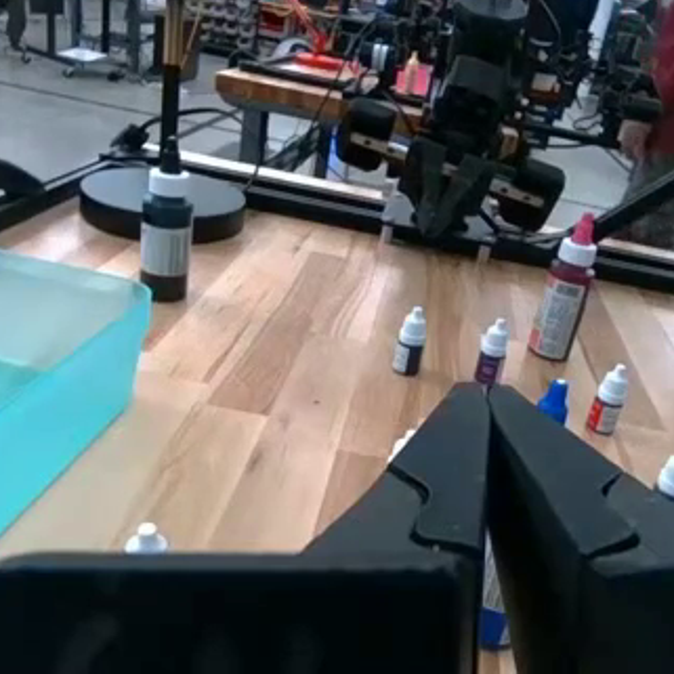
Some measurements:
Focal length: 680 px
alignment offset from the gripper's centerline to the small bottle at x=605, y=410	right: 9.5 centimeters / down: 14.7 centimeters
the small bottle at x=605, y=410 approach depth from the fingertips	26.9 centimeters
